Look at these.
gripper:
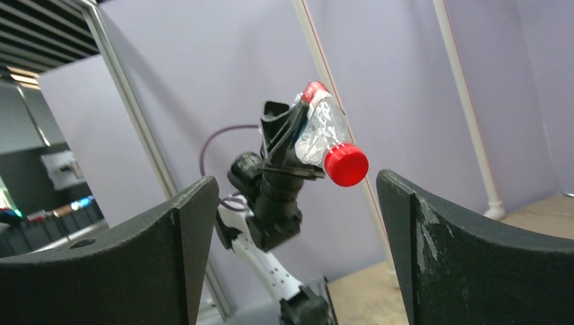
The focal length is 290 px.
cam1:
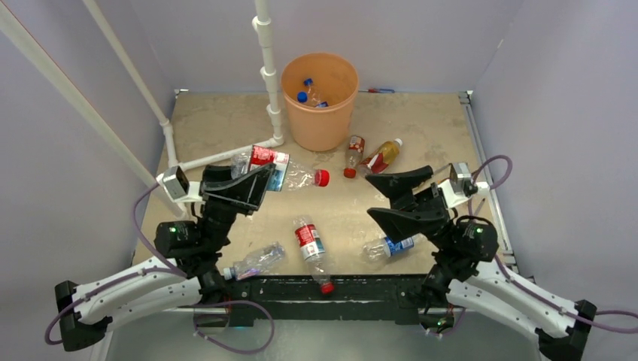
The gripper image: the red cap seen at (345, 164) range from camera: 21 cm.
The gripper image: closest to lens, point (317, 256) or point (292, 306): Point (292, 306).
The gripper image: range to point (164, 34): 71 cm.
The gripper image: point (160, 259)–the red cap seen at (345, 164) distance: 16 cm.
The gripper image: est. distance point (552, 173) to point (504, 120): 20 cm.
